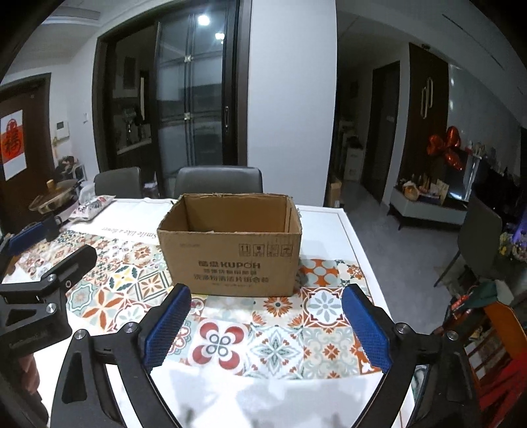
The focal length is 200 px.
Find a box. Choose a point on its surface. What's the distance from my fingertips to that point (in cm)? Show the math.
Where the fingertips would meet: pixel (268, 282), depth ≈ 12.9 cm
Box: pixel (222, 244), depth ≈ 30.3 cm
Forward = object depth − fingertip depth = 30.3 − 12.9 = 17.4 cm
Right of the fingertips ≈ -6.8 cm
Down from the fingertips ≈ -1.0 cm
Straight-line distance = √(forward² + right² + down²) = √(17.4² + (-6.8)² + (-1.0)²) = 18.7 cm
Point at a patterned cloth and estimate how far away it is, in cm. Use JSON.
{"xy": [299, 336], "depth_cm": 30.5}
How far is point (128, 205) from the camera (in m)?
0.722
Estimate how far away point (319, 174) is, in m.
1.436
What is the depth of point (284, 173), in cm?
145.6
